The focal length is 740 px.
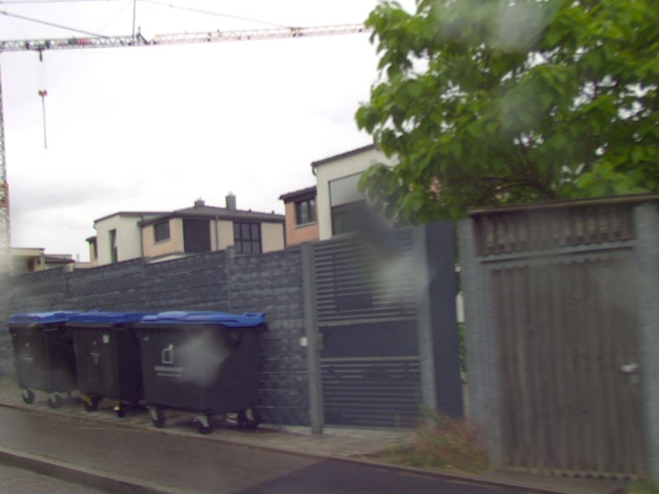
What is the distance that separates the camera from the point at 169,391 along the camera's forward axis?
316 inches

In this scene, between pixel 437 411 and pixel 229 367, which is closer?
pixel 437 411

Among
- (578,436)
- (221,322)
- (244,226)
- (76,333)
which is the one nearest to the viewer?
(578,436)

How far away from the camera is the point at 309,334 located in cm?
834

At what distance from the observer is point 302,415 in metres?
8.35

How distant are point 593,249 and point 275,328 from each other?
3.69 meters

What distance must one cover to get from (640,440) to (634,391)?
410 mm

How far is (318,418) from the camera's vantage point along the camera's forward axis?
824 centimetres

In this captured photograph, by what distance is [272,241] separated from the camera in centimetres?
4584

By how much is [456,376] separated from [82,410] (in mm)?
5114

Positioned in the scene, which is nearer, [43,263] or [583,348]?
[583,348]

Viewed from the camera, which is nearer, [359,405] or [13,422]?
[359,405]

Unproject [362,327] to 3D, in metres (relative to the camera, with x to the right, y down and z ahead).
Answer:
(0.35, 0.84, 7.94)

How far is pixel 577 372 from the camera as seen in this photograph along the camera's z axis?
676 cm

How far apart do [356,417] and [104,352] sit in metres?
3.34

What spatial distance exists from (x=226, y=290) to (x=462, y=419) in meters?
3.48

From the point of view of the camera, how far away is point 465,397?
7197 millimetres

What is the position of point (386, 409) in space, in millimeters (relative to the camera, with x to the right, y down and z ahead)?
(591, 1657, 7727)

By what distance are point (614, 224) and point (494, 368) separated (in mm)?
1655

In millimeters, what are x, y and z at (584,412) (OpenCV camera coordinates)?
(2257, 1443, 6729)

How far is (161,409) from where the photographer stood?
826cm

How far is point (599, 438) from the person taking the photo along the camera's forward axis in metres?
6.62

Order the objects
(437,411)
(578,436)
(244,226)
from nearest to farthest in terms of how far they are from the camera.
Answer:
(578,436) < (437,411) < (244,226)
